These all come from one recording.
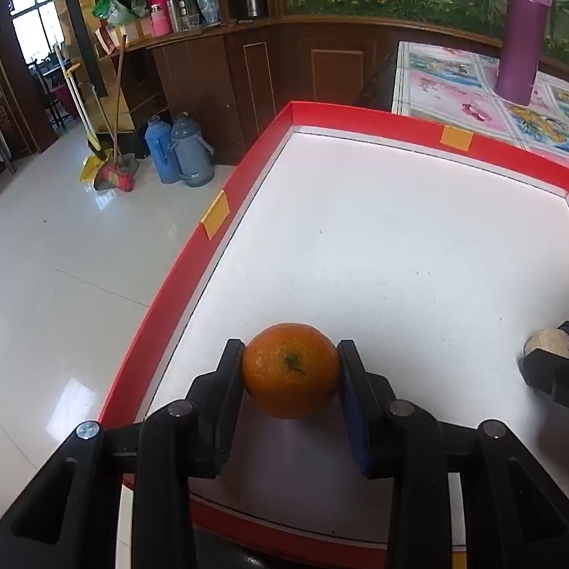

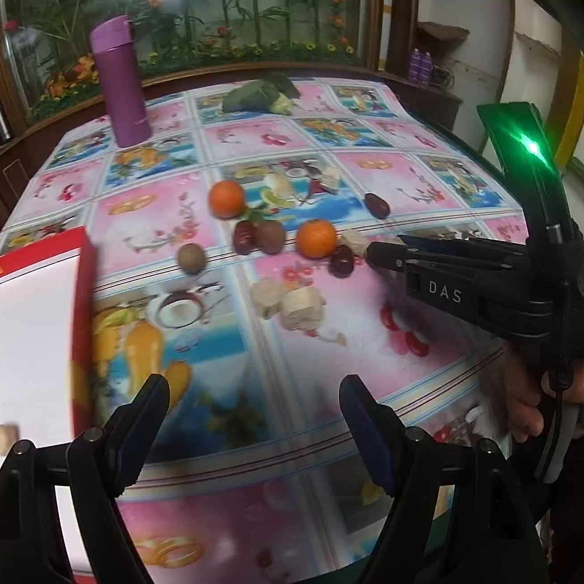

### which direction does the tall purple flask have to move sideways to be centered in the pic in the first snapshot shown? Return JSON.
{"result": "left"}

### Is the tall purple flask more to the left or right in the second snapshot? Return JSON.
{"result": "left"}

